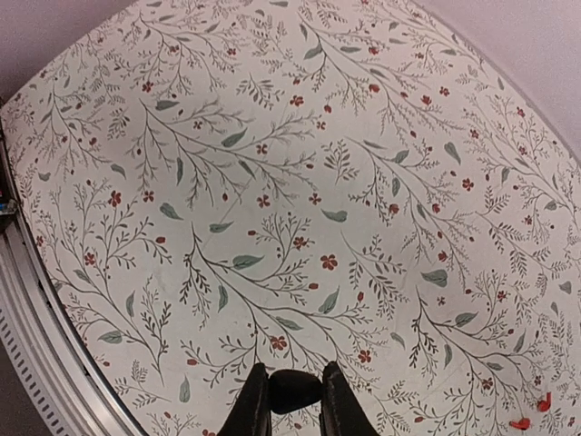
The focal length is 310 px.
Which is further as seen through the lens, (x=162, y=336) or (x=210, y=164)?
(x=210, y=164)

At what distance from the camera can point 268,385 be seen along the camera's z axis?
0.078 m

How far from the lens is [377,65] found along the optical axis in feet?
1.261

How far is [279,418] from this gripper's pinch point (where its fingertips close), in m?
0.032

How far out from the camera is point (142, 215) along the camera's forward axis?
1.048 ft

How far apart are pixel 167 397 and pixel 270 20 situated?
0.514 metres

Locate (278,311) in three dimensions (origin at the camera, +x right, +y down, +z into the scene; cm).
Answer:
(-1.3, 9.4, 29.7)

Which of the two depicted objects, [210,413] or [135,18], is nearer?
[210,413]

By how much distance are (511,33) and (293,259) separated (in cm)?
48.4

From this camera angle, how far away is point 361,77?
0.377 m

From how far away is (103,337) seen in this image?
281 millimetres

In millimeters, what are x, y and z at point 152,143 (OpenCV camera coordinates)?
(-169, -89, 344)

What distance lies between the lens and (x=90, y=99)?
1.196ft

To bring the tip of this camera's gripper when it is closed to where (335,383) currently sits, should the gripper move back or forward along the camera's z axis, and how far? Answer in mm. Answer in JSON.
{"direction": "back", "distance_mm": 18}

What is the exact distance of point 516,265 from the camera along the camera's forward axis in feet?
1.024

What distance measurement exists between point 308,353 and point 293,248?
0.108 metres

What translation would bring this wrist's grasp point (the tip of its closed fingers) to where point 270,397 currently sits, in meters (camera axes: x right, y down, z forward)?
(-0.007, -0.003, -0.019)

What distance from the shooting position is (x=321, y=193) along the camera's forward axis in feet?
1.084

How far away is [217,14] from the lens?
41.1cm

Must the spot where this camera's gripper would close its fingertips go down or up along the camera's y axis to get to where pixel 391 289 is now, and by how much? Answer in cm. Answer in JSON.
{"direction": "down", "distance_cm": 2.4}

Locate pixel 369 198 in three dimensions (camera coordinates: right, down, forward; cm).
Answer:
(8.4, -1.9, 33.0)

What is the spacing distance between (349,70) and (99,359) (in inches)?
18.54

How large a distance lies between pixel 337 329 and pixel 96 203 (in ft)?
1.015

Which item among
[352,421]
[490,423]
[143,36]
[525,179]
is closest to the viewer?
[352,421]

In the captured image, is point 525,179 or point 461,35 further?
point 461,35

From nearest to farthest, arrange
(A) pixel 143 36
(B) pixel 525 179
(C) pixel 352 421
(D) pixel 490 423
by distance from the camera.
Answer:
(C) pixel 352 421 → (D) pixel 490 423 → (B) pixel 525 179 → (A) pixel 143 36

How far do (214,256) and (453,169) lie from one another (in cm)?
29.7
